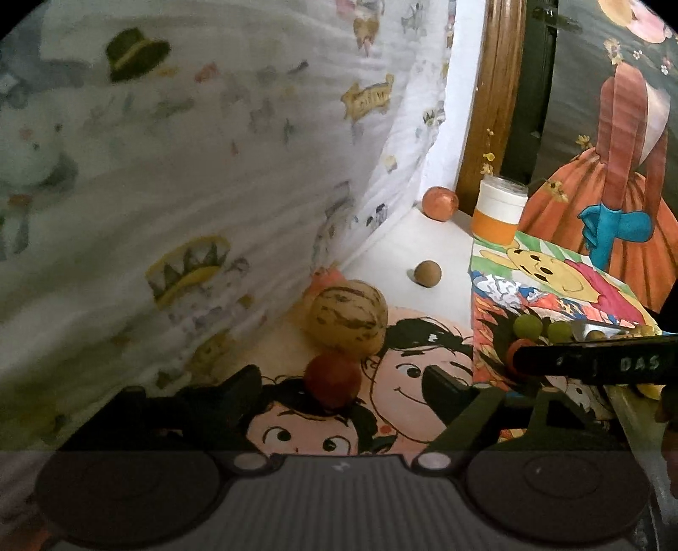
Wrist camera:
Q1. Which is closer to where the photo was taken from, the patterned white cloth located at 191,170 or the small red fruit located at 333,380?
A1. patterned white cloth

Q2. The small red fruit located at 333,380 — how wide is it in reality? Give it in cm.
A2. 3.1

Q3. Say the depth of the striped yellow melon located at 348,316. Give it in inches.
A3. 7.0

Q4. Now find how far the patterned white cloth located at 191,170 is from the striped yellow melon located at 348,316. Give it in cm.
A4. 12.1

